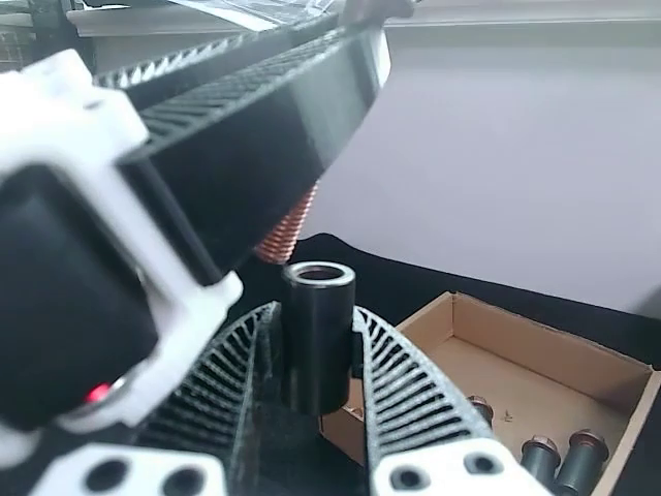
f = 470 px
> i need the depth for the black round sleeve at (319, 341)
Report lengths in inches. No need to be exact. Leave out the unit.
5
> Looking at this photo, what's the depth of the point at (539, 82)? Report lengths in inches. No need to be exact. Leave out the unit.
16
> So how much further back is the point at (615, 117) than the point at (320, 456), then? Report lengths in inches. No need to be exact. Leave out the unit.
3
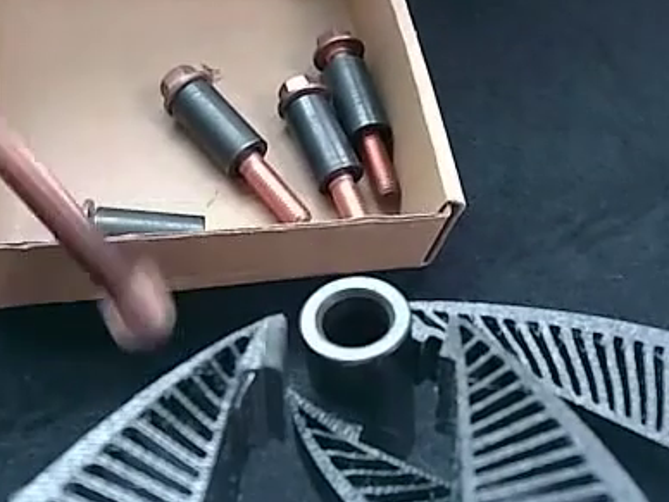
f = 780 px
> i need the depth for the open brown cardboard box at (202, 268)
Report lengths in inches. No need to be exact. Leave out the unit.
9
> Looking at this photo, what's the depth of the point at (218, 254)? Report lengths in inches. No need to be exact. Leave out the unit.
9
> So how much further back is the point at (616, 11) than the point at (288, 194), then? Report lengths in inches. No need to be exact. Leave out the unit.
2
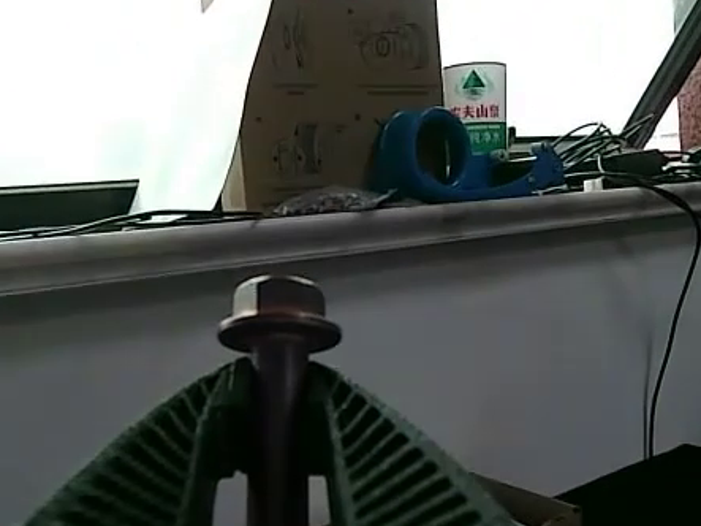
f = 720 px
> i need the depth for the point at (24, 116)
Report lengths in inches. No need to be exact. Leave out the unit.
24
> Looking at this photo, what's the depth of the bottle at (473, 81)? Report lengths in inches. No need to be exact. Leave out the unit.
24
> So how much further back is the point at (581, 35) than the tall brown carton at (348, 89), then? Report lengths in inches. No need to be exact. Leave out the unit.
18
